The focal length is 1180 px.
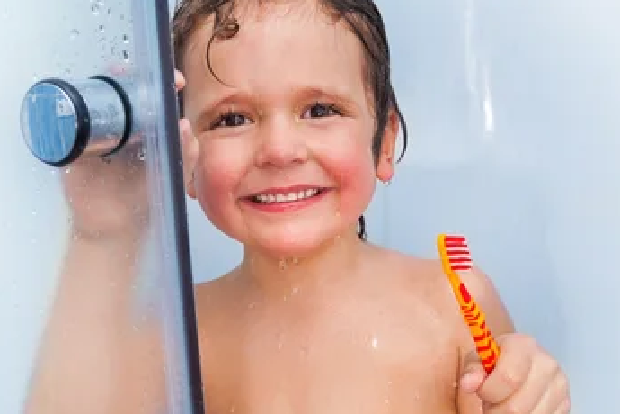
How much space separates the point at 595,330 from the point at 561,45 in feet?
0.90

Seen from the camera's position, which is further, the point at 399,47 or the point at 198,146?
the point at 399,47

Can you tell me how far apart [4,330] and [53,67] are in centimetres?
18

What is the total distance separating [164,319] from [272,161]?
0.26 metres

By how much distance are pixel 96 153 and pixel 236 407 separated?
357 millimetres

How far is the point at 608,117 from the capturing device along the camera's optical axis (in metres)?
1.10

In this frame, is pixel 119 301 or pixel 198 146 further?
pixel 198 146

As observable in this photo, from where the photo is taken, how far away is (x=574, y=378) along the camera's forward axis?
1145 millimetres

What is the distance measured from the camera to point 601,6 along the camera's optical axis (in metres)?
1.10

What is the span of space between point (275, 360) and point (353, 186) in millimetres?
159

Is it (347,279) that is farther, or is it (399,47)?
(399,47)

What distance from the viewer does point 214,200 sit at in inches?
36.2

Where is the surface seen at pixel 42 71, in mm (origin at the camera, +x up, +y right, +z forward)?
(78, -153, 676)

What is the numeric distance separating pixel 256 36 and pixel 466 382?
312 millimetres

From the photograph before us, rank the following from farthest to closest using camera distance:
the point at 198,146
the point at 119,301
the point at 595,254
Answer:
the point at 595,254
the point at 198,146
the point at 119,301

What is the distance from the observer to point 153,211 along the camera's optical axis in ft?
2.12

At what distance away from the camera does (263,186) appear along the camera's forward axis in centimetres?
91

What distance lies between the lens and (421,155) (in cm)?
122

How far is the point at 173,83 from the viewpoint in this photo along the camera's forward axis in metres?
0.63

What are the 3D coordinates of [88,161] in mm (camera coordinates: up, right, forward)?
(26, -124, 664)

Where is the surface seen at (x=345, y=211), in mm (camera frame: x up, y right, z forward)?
(-4, 29, 937)

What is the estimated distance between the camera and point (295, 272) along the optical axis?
980 millimetres

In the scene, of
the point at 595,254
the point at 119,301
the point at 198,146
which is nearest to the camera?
the point at 119,301
